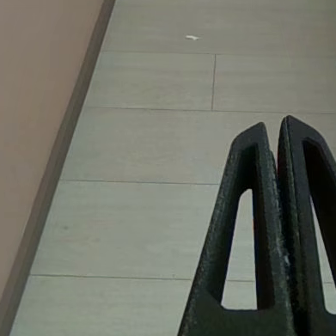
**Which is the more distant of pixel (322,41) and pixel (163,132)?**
pixel (322,41)

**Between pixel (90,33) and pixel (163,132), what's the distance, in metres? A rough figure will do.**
0.3 m

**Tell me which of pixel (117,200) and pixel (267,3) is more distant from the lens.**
pixel (267,3)

